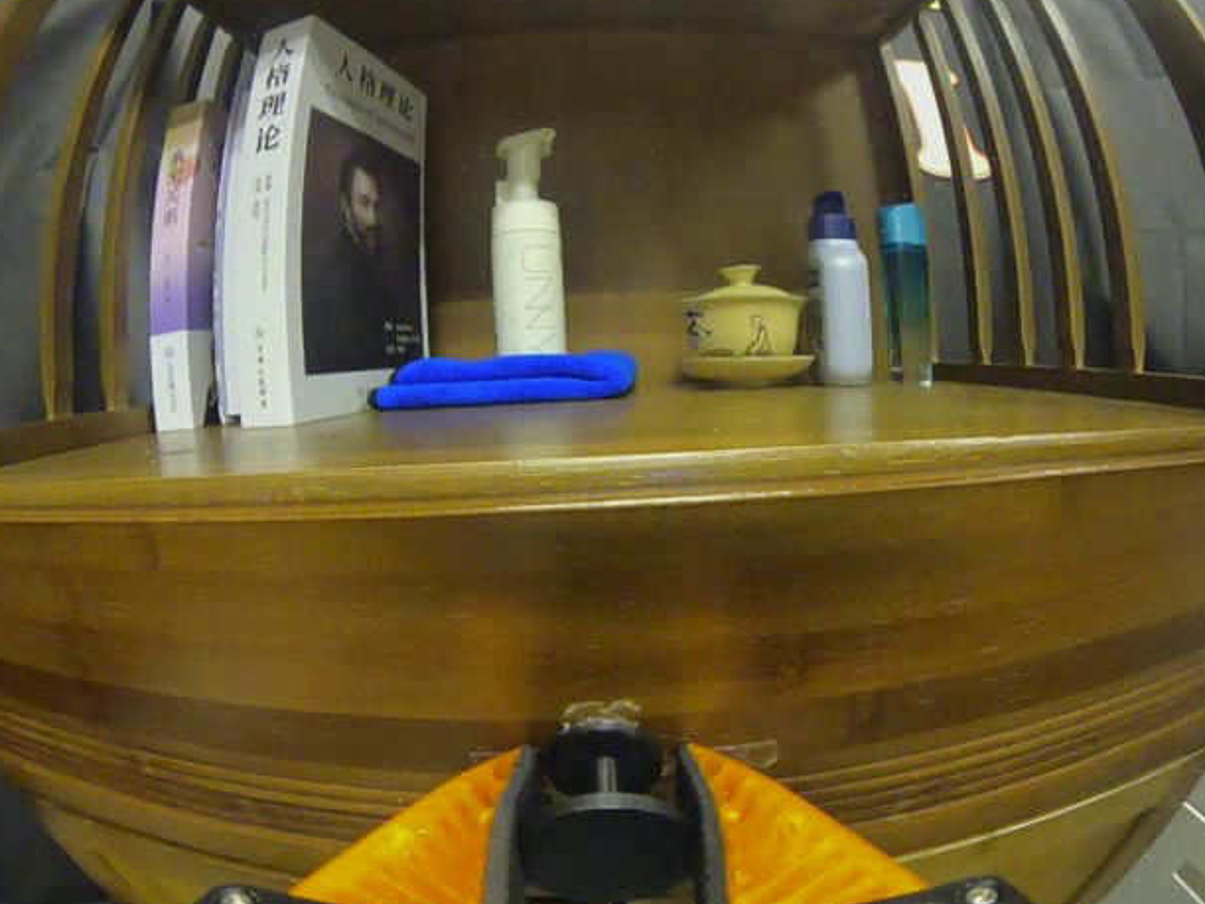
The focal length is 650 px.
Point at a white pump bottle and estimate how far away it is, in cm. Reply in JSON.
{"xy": [525, 255], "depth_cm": 36.0}
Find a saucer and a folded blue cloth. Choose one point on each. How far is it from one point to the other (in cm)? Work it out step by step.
Saucer: pixel (750, 374), depth: about 36.2 cm
Folded blue cloth: pixel (507, 379), depth: about 33.7 cm
Difference across the image: about 13.6 cm
Depth difference = 36.2 - 33.7 = 2.5 cm
Straight-line distance = sqrt(difference across the image^2 + depth difference^2) = sqrt(13.6^2 + 2.5^2) = 13.8 cm
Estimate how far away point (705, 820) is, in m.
0.102
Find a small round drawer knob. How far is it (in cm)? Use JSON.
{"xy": [606, 837], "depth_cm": 10.7}
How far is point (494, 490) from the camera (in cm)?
14.1
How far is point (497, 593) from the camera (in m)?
0.139
